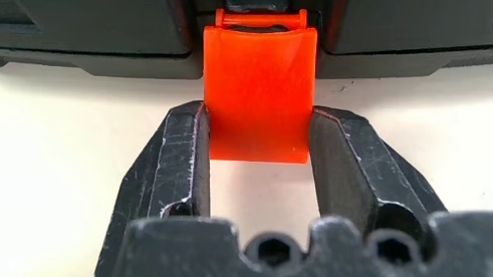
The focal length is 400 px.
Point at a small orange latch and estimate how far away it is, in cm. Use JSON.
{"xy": [258, 71], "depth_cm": 9.6}
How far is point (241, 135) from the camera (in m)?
0.103
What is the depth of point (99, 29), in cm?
9.6
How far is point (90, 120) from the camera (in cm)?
13.5
